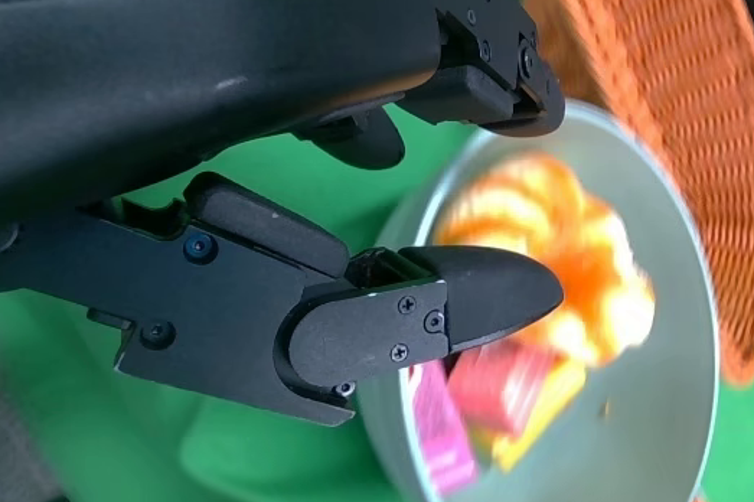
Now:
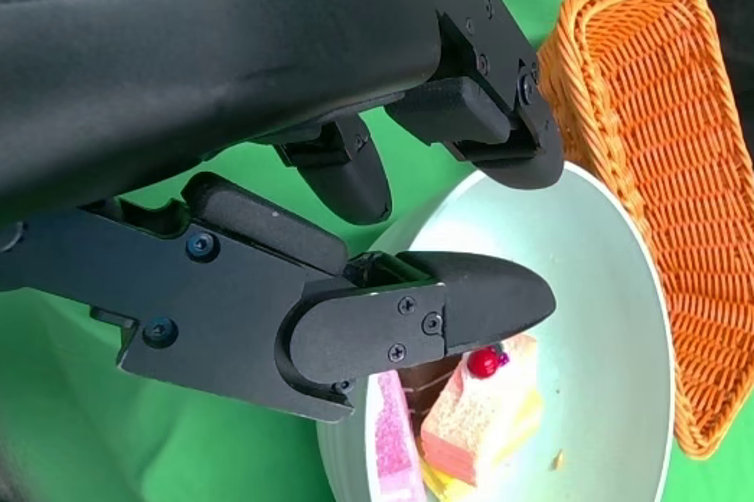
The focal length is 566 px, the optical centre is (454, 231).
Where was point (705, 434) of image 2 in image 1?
[745, 360]
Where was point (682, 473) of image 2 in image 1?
[727, 404]
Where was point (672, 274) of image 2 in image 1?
[698, 205]
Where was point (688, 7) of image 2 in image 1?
out of view
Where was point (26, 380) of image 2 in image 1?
[55, 361]
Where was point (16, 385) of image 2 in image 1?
[46, 367]
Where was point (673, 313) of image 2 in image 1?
[703, 244]
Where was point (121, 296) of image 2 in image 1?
on the gripper
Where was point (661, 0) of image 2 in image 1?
out of view
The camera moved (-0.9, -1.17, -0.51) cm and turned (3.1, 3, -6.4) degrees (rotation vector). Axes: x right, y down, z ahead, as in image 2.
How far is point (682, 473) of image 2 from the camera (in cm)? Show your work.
Match in image 1: (727, 404)
Lens distortion: small
With the camera's turn undone = (727, 404) rotated by (-3.1, -3, 6.4) degrees = (674, 462)
Shift in y = 462 - 473 = -11 px
Pixels from centre = 462 - 231 = 231 px
Depth = (focal length * move down - pixels from centre * move ahead) / shift = (566 * (-1.17) - 231 * (-0.51)) / (-11) = (-662.22 - (-117.81)) / (-11) = -544.41 / (-11) = 49.5 cm
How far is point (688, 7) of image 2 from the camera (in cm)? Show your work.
Match in image 1: out of view, so can't triangulate
Depth ≈ 42.1 cm
